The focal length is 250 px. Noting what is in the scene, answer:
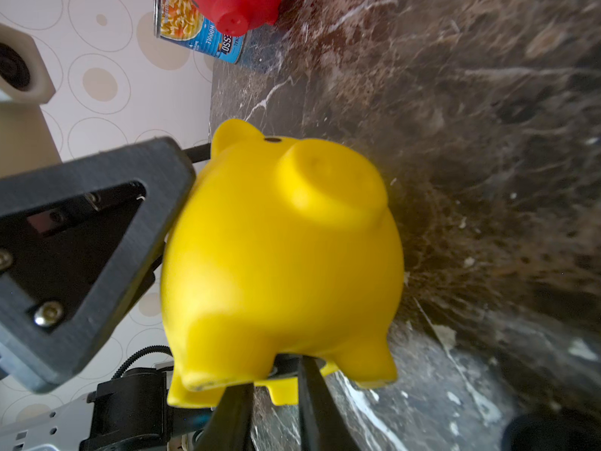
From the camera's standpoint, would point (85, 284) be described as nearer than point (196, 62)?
Yes

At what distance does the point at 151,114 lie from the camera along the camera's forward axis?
0.52 meters

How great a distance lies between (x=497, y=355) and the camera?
9.3cm

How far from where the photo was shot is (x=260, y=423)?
0.25m

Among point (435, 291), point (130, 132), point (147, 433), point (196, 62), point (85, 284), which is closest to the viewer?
point (85, 284)

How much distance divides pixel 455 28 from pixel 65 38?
649 millimetres

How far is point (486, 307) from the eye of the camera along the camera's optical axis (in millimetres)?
96

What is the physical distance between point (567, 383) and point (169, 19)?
424mm

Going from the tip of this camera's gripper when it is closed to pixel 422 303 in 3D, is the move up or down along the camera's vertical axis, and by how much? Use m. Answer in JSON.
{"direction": "up", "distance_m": 0.019}

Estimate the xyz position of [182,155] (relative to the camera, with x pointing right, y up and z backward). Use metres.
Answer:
(-0.038, 0.021, -0.077)

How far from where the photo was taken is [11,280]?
0.07 meters

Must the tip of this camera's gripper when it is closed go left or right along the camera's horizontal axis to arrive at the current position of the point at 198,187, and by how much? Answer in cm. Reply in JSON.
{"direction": "left", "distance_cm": 2.5}

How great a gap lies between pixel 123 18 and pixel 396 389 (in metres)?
0.70

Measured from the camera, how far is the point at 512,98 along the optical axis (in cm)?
9.2

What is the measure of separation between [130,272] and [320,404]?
0.230ft

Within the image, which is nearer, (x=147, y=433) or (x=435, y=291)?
(x=435, y=291)

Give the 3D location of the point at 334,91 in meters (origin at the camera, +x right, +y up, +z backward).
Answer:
(0.022, 0.084, -0.172)

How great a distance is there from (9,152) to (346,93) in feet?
0.59

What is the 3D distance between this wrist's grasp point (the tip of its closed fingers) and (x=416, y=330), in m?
0.06

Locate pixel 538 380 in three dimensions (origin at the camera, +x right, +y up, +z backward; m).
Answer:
(0.071, -0.044, -0.084)

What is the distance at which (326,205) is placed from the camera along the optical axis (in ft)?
0.24

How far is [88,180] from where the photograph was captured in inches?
2.82

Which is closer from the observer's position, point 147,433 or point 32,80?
point 32,80

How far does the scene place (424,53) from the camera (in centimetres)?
11.9

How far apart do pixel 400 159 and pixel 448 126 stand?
0.02 meters

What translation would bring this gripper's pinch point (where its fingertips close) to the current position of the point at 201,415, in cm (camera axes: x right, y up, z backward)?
(-12.7, -19.2, -23.9)

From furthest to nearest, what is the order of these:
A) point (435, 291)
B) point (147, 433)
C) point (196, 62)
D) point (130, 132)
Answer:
1. point (196, 62)
2. point (130, 132)
3. point (147, 433)
4. point (435, 291)
